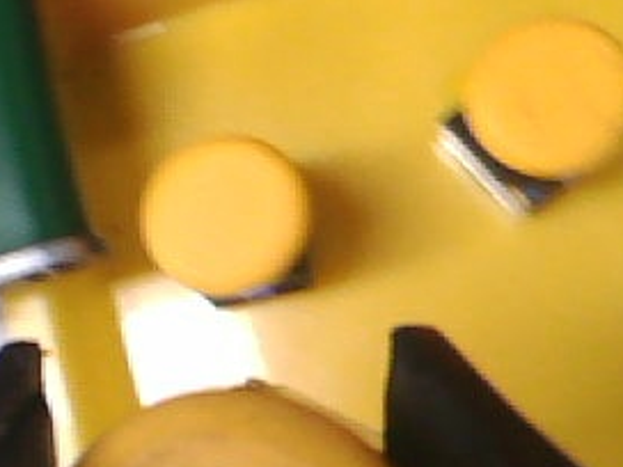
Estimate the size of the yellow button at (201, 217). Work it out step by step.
Actual span ≈ 3.9 cm
Edge pixels: (140, 217), (310, 217)
Span in pixels = 310 - 140 = 170 px
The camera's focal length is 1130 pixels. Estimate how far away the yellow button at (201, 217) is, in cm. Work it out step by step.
Depth = focal length × actual span / span in pixels = 1130 × 3.9 / 170 = 25.9 cm
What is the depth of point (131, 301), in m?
0.33
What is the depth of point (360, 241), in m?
0.33
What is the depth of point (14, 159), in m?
0.28
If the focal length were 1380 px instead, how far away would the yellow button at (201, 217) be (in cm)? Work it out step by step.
Depth = focal length × actual span / span in pixels = 1380 × 3.9 / 170 = 31.7 cm
